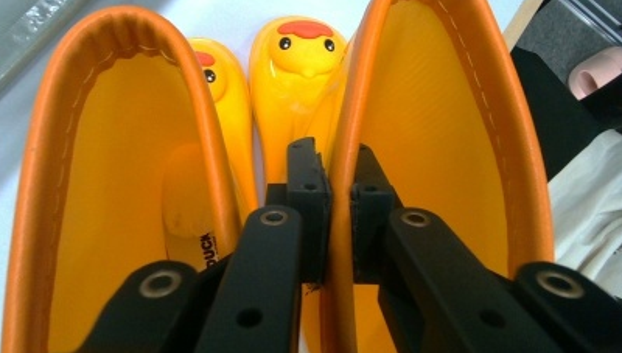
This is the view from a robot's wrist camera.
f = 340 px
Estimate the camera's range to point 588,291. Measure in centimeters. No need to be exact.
Approximately 6 cm.
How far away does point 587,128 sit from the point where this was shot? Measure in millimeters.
422 mm or so.
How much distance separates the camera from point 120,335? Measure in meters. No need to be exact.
That's 0.05 m.
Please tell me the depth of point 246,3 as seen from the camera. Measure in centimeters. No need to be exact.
Looks like 27 cm.
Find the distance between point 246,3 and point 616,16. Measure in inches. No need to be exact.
Roughly 58 in in a straight line.
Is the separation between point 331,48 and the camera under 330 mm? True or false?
true
